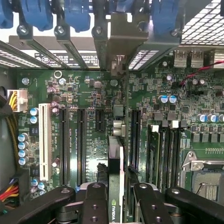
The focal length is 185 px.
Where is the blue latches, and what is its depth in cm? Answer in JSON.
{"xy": [75, 14], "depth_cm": 8.6}
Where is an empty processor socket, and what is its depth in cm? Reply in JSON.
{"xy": [211, 182], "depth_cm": 21.8}
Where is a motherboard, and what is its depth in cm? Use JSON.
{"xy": [89, 93], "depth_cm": 21.0}
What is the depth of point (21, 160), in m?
0.209
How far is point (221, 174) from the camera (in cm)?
21.7
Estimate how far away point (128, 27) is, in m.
0.097
